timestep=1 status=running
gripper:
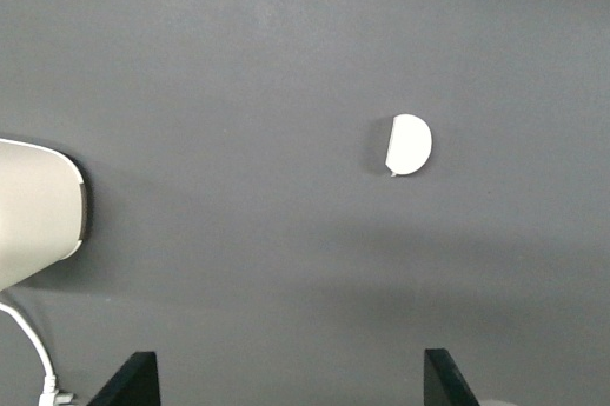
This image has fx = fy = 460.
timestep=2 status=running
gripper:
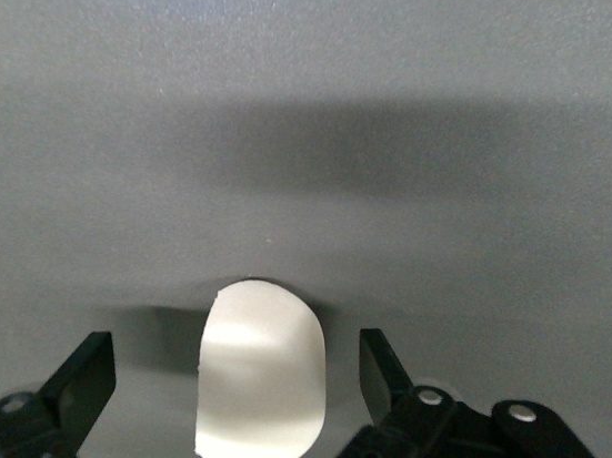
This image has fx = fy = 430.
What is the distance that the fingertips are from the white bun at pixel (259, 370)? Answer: ~3.1 cm
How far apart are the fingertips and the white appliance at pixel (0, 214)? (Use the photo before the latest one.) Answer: ~35.7 cm
